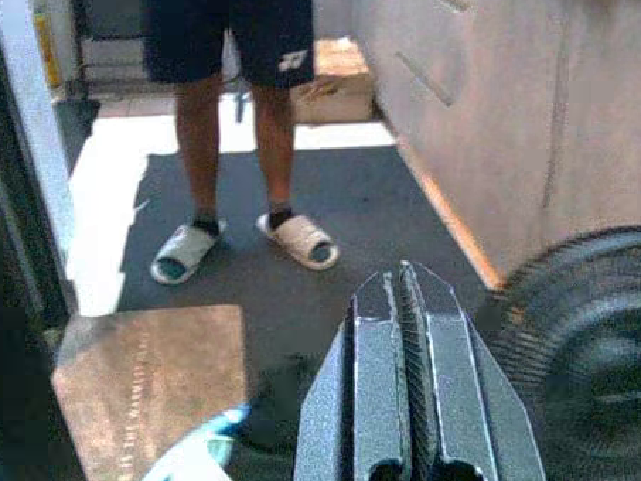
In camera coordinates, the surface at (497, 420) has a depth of 7.4 cm.
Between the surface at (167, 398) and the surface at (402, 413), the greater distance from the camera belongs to the surface at (167, 398).
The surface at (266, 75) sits 118.9 cm from the camera.
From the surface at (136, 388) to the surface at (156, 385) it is 3.6 cm.
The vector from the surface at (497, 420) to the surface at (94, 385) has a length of 115.3 cm.
